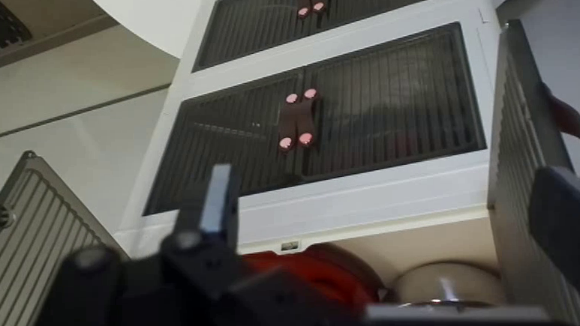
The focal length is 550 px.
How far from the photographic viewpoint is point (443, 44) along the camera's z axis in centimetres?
63.6

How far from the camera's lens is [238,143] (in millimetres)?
681

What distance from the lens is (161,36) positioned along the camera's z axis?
1.119 metres

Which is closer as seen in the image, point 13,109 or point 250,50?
point 250,50

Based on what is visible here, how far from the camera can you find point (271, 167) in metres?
0.627

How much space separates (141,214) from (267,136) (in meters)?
0.181

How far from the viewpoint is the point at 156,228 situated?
2.125 feet

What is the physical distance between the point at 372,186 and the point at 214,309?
44.3cm

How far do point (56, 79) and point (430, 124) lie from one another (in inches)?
63.95

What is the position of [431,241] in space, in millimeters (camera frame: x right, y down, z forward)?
(131, 72, 518)

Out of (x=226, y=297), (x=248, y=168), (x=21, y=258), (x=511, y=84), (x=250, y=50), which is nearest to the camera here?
(x=226, y=297)

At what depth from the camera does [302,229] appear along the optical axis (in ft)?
1.756

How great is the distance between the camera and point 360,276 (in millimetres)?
568

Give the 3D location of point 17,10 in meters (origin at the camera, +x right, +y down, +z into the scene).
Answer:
(-1.042, -0.585, 2.044)

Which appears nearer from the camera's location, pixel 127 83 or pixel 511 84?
pixel 511 84

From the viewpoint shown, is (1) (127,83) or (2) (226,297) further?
(1) (127,83)

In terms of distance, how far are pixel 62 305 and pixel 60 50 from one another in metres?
2.128

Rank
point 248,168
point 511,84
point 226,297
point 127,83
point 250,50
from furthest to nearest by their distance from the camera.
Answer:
1. point 127,83
2. point 250,50
3. point 248,168
4. point 511,84
5. point 226,297

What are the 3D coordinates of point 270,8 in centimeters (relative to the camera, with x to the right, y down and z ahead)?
(-3.2, -25.0, 87.2)

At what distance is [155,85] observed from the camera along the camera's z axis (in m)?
1.543

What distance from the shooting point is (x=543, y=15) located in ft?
3.353

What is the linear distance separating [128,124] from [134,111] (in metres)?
0.047

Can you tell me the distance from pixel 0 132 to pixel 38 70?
313mm
